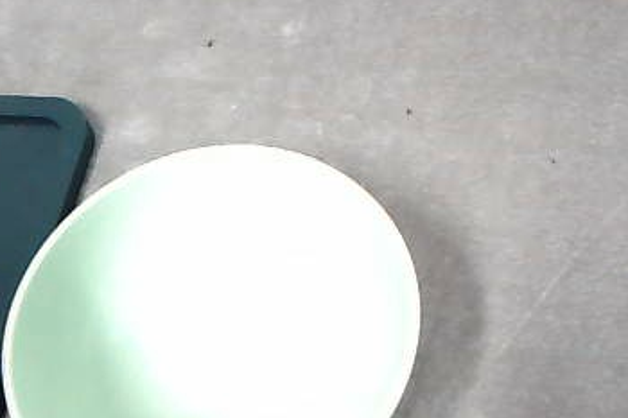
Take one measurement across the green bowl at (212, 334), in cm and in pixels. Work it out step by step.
Real size ≈ 13.5 cm
Opposite edges: (4, 339), (417, 339)
Apparent size = 417 − 4 = 413 px
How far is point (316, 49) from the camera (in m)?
0.38
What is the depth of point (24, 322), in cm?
27.5
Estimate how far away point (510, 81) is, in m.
0.35
